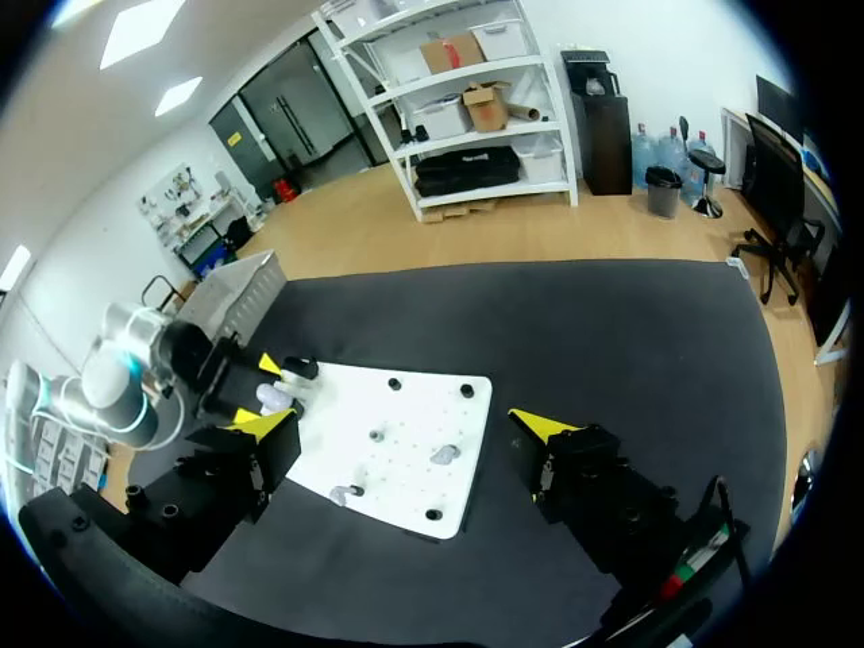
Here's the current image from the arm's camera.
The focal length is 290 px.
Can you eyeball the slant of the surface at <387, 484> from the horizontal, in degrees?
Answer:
1
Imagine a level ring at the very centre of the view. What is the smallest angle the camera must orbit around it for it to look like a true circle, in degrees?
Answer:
44
